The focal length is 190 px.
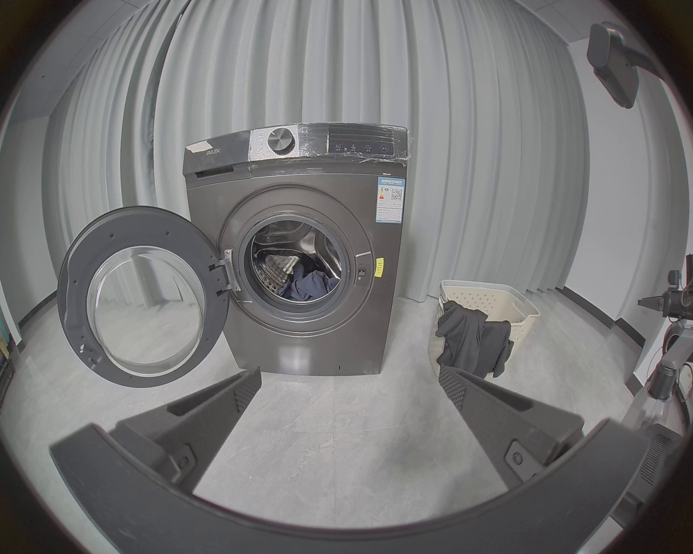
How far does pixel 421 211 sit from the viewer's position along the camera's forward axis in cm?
101.1

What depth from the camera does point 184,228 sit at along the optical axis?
34.4 centimetres

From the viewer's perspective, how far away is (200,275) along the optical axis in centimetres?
40.5

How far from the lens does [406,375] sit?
706mm

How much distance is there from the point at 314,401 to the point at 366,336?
31.7 cm

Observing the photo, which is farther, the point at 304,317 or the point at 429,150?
the point at 429,150

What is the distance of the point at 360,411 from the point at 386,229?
0.606 meters

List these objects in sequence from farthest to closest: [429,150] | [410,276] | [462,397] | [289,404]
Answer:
1. [410,276]
2. [429,150]
3. [289,404]
4. [462,397]

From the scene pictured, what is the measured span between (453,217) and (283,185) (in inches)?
39.50

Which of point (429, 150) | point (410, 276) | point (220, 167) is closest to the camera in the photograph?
point (220, 167)

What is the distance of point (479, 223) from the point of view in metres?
1.017

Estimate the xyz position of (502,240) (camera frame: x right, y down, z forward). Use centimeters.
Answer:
(107.8, -25.1, 105.6)

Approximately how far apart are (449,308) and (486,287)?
314 millimetres

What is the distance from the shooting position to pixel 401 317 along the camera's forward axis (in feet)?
3.546

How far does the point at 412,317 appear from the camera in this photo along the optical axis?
107.6cm

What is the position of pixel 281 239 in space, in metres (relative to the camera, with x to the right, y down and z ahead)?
(-0.278, -0.156, 0.761)

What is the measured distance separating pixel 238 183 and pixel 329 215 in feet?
0.804

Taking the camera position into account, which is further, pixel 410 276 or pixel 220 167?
pixel 410 276

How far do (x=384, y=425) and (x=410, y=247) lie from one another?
0.949m

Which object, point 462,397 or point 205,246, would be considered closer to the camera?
point 462,397

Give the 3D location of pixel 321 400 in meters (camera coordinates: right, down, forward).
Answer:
(-0.093, 0.455, 0.603)

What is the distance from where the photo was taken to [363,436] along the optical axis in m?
0.481

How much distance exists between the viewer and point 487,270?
117.2 cm
